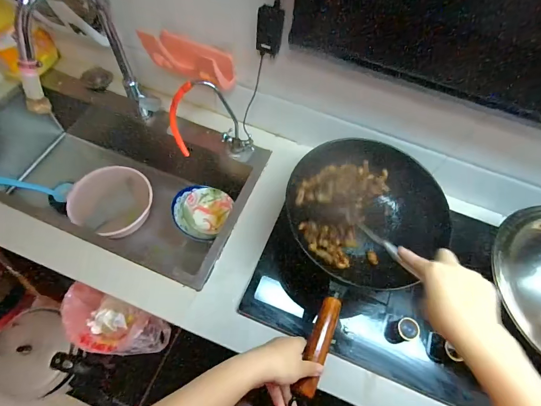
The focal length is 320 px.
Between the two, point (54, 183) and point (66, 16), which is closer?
point (66, 16)

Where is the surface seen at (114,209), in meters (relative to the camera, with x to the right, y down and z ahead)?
(-0.467, 0.021, 0.962)

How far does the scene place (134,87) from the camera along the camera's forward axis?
2.792ft

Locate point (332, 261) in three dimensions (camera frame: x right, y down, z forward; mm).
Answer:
(124, 117, 650)

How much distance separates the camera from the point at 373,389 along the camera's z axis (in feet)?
2.119

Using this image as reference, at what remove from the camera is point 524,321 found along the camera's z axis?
0.573m

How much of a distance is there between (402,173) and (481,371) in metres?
0.461

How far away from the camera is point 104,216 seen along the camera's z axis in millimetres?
947

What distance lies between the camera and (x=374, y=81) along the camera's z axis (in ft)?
2.656

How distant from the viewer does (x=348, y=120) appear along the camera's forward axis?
2.919 ft

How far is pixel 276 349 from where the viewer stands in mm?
426

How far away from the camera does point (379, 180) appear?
0.735 meters

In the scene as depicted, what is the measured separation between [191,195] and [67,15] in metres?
0.531

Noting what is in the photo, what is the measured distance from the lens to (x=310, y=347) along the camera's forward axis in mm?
510

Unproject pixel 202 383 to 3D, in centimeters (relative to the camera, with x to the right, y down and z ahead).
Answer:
(-7.3, 19.6, 34.9)

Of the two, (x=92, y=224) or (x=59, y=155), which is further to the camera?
(x=59, y=155)

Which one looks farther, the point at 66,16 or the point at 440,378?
the point at 66,16

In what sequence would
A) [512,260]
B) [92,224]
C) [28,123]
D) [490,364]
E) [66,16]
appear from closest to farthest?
1. [490,364]
2. [512,260]
3. [66,16]
4. [92,224]
5. [28,123]

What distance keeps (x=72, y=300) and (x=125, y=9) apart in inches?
31.48

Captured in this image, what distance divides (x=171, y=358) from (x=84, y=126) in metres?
0.898

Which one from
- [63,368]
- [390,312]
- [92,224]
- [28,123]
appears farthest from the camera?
[63,368]

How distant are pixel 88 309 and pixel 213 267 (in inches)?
12.48

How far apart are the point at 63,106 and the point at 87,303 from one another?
722mm
